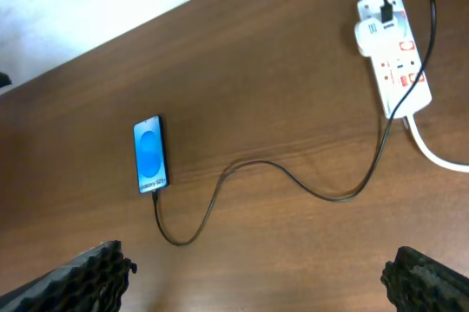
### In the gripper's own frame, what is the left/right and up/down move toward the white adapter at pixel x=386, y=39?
right by 183 millimetres, then up by 55 millimetres

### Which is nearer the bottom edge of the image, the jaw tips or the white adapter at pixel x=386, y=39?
the jaw tips

